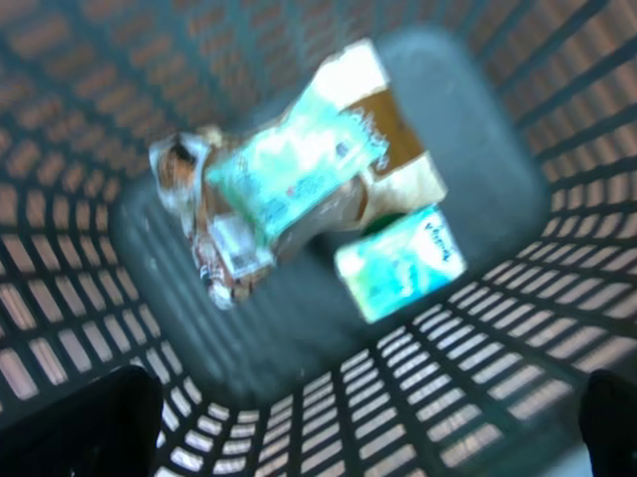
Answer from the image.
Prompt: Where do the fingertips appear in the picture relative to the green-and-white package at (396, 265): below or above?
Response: Below

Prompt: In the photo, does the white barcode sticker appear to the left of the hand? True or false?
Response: True

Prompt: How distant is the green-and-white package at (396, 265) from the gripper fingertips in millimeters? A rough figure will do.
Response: 188

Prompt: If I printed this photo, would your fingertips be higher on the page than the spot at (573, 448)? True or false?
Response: True

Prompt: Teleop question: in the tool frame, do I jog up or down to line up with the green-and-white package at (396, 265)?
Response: down

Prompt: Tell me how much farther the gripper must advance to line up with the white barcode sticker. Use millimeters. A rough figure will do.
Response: 239

